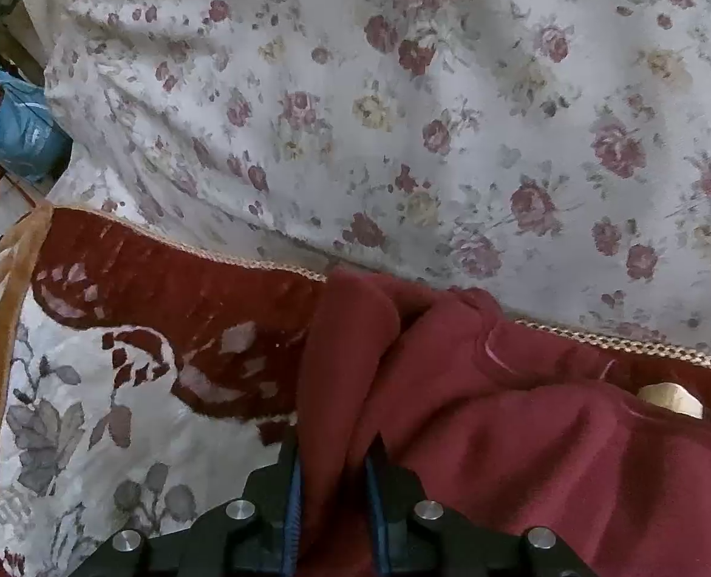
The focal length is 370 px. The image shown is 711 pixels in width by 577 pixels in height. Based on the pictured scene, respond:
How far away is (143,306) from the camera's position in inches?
13.60

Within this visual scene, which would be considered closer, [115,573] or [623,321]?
[115,573]

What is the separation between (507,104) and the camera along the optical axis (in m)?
0.167

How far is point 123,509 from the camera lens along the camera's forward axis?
0.187 metres

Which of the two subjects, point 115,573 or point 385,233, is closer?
point 115,573

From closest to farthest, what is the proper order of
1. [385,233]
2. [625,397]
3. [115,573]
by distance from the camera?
[115,573] < [625,397] < [385,233]

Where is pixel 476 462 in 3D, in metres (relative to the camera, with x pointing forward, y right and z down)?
(0.125, 0.047, 0.064)

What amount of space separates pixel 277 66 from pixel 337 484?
0.269 metres

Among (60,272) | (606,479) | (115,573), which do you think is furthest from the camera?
(60,272)

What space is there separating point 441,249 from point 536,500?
0.154 meters

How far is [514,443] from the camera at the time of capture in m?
0.129

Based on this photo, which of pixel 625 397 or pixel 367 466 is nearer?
pixel 367 466

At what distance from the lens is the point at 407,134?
0.204 metres

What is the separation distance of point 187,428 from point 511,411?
20.7 centimetres

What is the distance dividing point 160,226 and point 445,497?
404 millimetres

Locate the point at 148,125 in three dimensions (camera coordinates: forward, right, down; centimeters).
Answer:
(32.2, -21.0, -18.1)

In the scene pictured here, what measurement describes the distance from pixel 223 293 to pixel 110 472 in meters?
0.189

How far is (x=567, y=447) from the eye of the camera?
12.7 centimetres

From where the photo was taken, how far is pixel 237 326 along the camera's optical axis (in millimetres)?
275

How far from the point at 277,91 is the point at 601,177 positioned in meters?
0.218

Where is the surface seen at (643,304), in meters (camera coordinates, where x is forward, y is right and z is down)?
(0.168, 0.167, 0.002)

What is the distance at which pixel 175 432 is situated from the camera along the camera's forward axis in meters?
0.224

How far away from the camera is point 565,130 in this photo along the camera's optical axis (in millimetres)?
156
